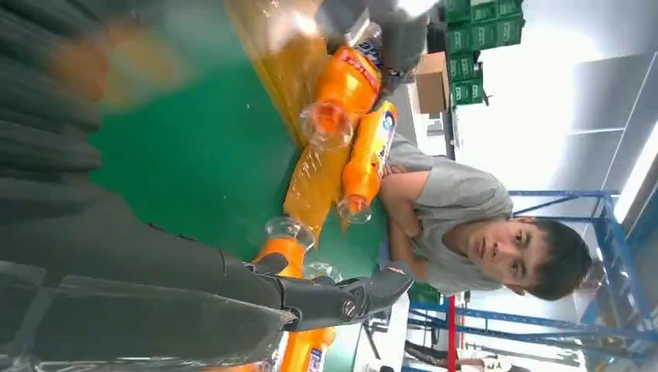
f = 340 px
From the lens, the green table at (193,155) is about 0.303m away.
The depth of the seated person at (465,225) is 0.800m.
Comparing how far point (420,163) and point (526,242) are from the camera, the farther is point (420,163).
